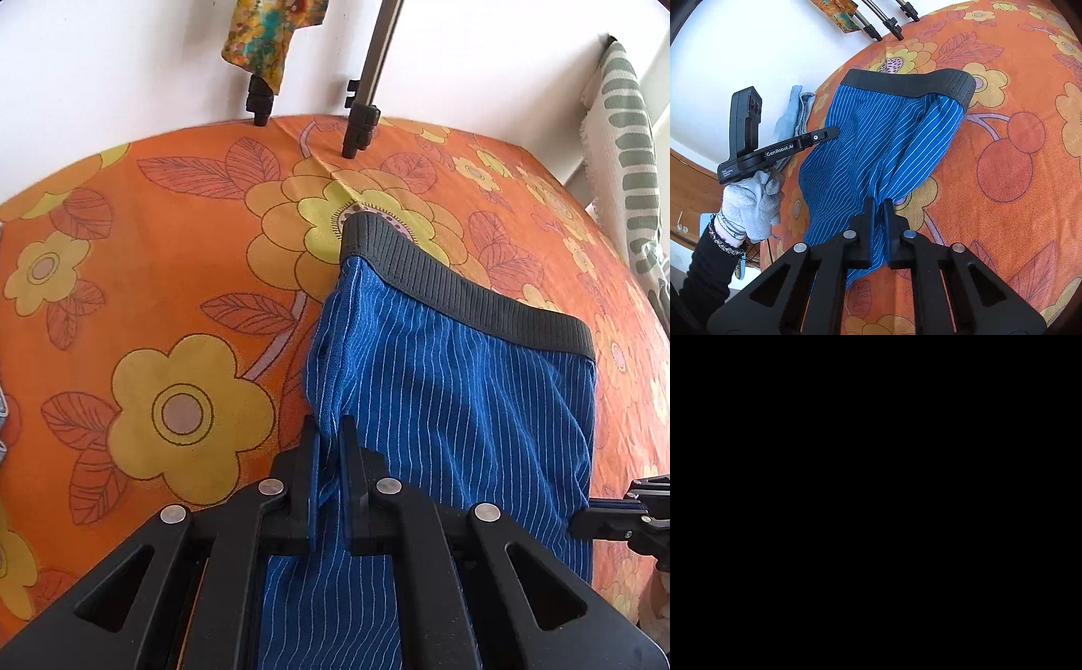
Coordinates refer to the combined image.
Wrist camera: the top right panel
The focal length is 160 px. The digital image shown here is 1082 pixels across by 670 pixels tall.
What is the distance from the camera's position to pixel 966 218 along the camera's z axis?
0.094m

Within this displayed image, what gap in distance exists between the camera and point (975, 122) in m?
0.113

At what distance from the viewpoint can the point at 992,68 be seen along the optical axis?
112 mm

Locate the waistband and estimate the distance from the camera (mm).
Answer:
(908,83), 152 mm

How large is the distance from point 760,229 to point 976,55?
0.367 m

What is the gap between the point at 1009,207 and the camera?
0.076 meters

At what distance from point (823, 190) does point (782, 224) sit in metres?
0.202

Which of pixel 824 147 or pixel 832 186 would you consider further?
pixel 824 147

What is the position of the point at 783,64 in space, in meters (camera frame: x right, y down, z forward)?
(-0.284, -0.297, 0.351)

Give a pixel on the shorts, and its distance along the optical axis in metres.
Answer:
[871, 144], 0.160 metres

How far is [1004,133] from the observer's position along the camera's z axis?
0.093 metres

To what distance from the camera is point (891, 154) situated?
0.126m

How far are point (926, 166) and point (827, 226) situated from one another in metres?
0.119

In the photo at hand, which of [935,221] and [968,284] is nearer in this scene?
[968,284]

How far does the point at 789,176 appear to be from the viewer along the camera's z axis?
336 millimetres

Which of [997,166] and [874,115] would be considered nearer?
[997,166]

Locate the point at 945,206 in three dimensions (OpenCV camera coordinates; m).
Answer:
(0.051, 0.033, 0.108)

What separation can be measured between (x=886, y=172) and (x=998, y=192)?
0.285 ft

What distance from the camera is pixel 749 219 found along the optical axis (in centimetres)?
15.8
